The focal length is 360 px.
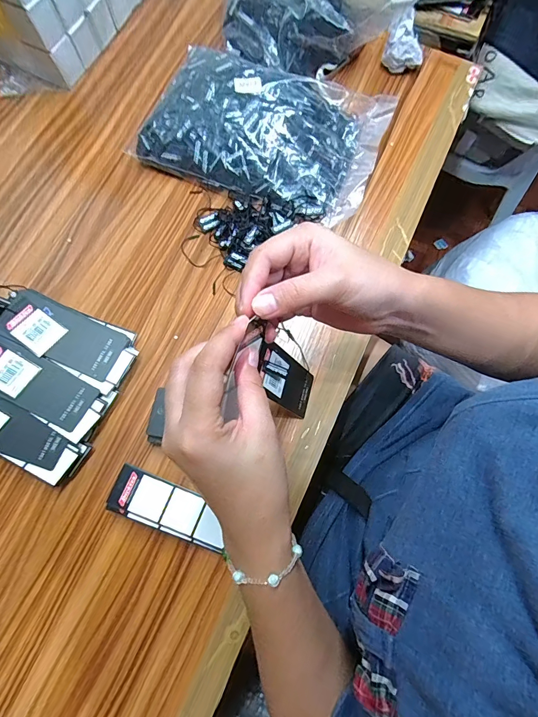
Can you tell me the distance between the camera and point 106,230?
18.27 inches

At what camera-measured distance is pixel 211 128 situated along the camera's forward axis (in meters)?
0.45

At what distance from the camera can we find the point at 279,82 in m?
0.45

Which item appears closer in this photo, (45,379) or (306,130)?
(45,379)

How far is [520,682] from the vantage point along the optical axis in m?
0.13

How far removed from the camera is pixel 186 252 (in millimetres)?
448

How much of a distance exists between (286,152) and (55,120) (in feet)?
1.08

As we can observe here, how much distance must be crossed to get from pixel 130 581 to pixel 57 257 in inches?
14.50

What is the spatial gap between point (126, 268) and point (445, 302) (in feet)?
1.16

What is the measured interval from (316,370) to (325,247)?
182 mm

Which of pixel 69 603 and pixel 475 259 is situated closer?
pixel 69 603

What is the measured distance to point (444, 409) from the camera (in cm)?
43.4

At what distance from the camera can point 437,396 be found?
0.45 metres

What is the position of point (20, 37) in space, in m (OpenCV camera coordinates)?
(-0.296, -0.382, 0.492)

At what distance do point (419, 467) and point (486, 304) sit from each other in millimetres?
157

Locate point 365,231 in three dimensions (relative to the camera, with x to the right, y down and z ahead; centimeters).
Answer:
(12.2, -15.2, 45.4)

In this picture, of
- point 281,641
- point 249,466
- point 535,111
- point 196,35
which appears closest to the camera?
point 249,466

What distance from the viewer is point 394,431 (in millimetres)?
438

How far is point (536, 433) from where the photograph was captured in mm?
202

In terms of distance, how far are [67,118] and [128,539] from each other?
558 millimetres

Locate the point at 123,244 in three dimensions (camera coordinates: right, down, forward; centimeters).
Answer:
(-17.1, -13.1, 45.5)

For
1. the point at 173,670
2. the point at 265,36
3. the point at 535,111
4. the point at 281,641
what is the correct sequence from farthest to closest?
the point at 535,111 > the point at 265,36 > the point at 173,670 > the point at 281,641
